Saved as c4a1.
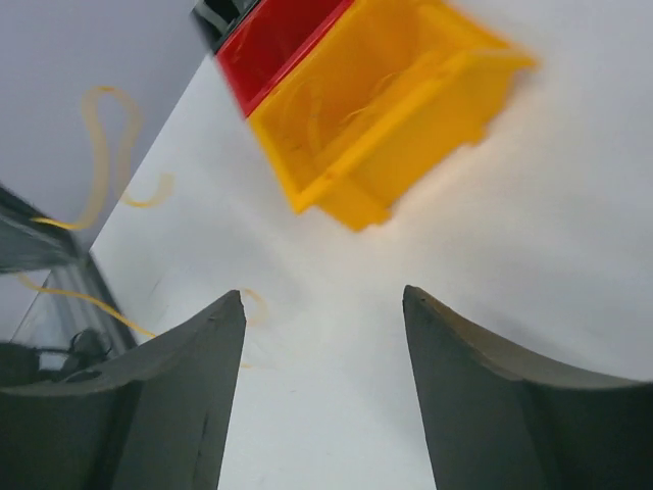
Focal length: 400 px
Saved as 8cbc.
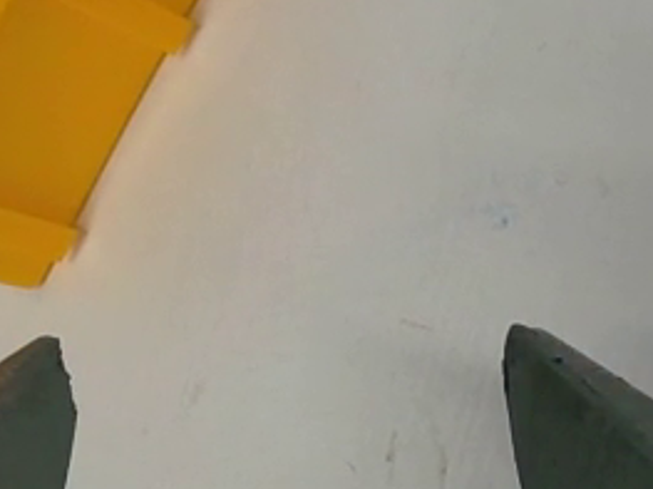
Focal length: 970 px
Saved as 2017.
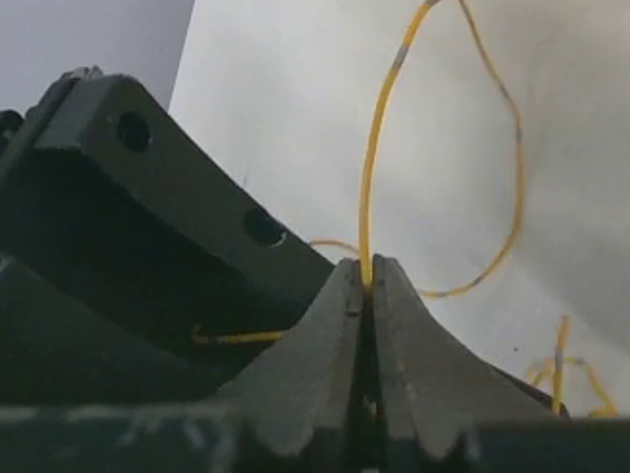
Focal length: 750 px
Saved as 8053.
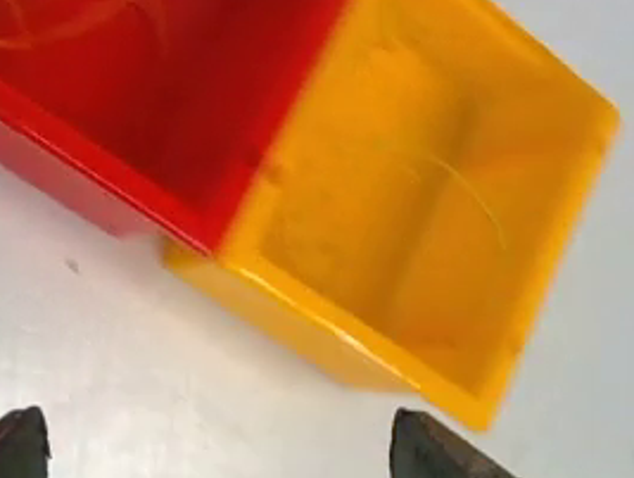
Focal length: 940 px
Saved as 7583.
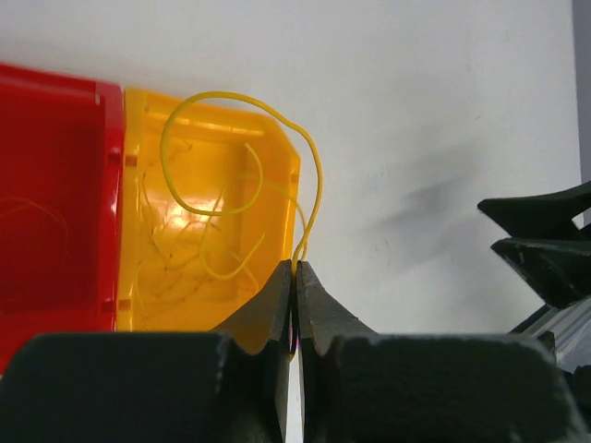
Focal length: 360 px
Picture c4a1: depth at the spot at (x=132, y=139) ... 64.7 centimeters
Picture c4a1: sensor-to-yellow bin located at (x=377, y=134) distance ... 24.2 centimeters
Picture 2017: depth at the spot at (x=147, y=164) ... 13.5 centimeters
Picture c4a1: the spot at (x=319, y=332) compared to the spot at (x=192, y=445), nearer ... the spot at (x=192, y=445)
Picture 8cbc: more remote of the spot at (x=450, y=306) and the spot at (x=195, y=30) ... the spot at (x=195, y=30)
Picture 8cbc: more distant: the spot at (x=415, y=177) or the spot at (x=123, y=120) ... the spot at (x=123, y=120)
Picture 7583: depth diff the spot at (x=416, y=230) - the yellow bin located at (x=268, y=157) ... 15.3 centimeters
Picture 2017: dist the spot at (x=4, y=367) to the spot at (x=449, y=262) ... 16.0 centimeters
